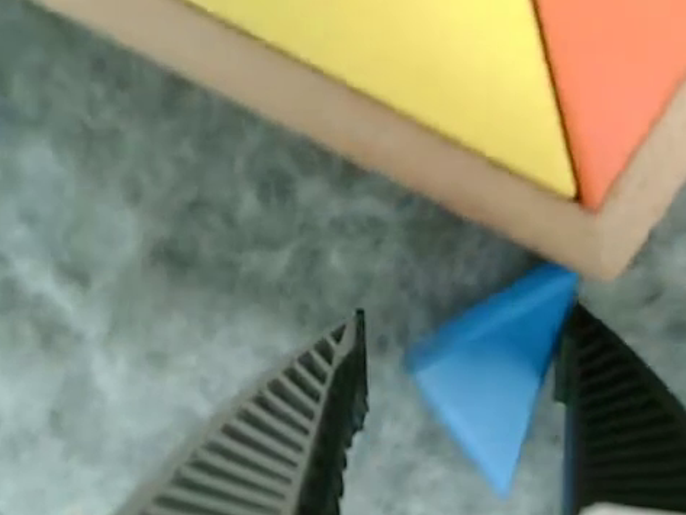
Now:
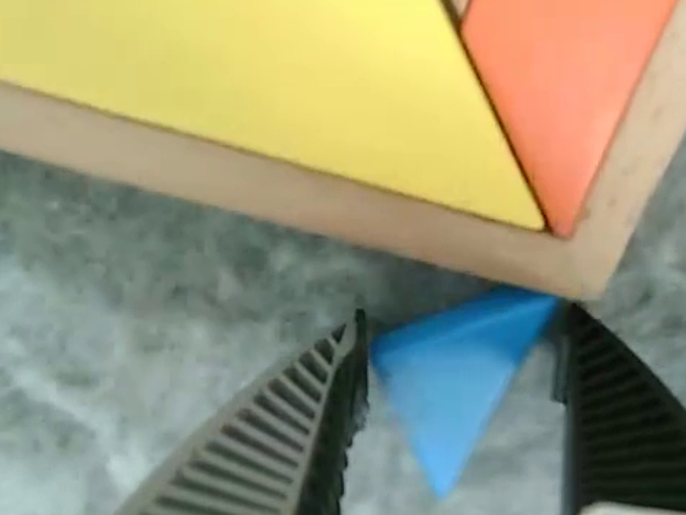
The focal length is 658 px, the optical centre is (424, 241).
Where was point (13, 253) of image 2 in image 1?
[46, 135]
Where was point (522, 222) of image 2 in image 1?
[555, 187]
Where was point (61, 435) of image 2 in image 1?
[45, 334]
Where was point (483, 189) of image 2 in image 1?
[523, 145]
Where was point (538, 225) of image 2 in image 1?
[570, 193]
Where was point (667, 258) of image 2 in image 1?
[682, 260]
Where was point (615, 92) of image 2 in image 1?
[668, 69]
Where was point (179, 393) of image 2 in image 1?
[175, 314]
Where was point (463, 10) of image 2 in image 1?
out of view
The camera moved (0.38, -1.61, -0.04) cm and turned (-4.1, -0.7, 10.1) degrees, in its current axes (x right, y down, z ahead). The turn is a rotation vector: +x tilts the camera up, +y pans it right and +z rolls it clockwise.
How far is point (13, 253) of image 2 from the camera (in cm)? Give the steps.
Match in image 1: (46, 135)
Lens distortion: small
Without the rotation = (46, 135) rotated by (4.1, 0.7, -10.1) degrees = (36, 155)
Shift in y = 155 - 253 = -98 px
Pixels from centre = 155 - 241 = -86 px
Depth = (focal length × move down - pixels from centre × move ahead) / shift = (658 × (-1.61) - (-86) × (-0.04)) / (-98) = (-1059.38 - 3.44) / (-98) = -1062.82 / (-98) = 10.8 cm
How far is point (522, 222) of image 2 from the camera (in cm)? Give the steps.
Match in image 1: (555, 187)
Lens distortion: small
Without the rotation = (555, 187) rotated by (4.1, 0.7, -10.1) degrees = (549, 116)
Shift in y = 116 - 222 = -106 px
Pixels from centre = 116 - 241 = -125 px
Depth = (focal length × move down - pixels from centre × move ahead) / shift = (658 × (-1.61) - (-125) × (-0.04)) / (-106) = (-1059.38 - 5) / (-106) = -1064.38 / (-106) = 10.0 cm
